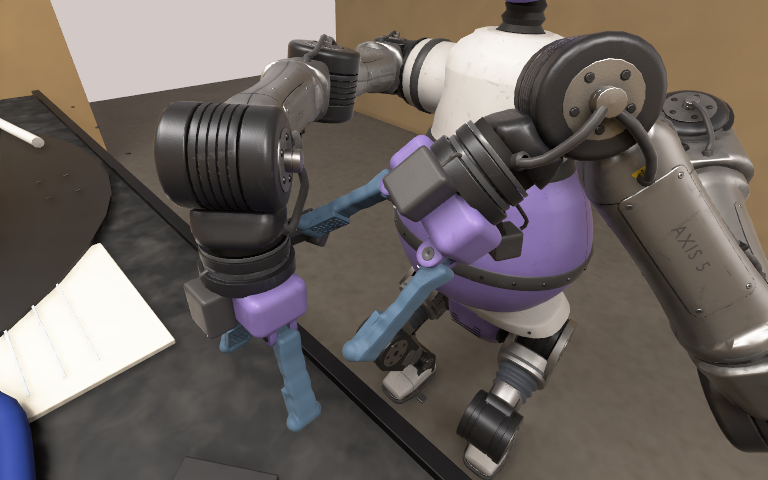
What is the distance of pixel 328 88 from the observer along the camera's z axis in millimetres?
446

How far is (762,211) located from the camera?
201.6 centimetres

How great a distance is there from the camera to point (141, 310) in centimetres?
56.2

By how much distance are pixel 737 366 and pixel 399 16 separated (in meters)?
3.315

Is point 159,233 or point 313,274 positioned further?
point 313,274

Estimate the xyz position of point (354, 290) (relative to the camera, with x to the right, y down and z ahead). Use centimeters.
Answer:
(-13.1, 22.4, 176.8)

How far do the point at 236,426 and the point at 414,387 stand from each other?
0.970 m

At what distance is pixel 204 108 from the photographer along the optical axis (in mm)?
234

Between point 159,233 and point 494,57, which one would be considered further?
point 159,233

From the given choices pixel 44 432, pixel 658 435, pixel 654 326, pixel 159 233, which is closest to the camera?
pixel 44 432

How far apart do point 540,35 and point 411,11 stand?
2.761 meters

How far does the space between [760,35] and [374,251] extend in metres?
2.001

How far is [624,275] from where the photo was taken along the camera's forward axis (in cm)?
194.0

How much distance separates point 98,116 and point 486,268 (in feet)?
12.852

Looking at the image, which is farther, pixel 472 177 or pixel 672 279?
pixel 672 279

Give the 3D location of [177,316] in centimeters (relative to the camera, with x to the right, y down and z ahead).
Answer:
(-29.5, 10.9, 56.8)

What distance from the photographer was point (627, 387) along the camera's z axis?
4.655ft

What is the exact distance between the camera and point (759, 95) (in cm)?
185.9

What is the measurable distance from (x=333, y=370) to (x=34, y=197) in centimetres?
73.6

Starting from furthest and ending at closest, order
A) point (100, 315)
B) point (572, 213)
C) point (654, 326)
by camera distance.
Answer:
point (654, 326) → point (572, 213) → point (100, 315)

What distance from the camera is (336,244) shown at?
2044mm

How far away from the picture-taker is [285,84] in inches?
13.78

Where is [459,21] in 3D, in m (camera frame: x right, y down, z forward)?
(0.519, -1.503, 2.737)
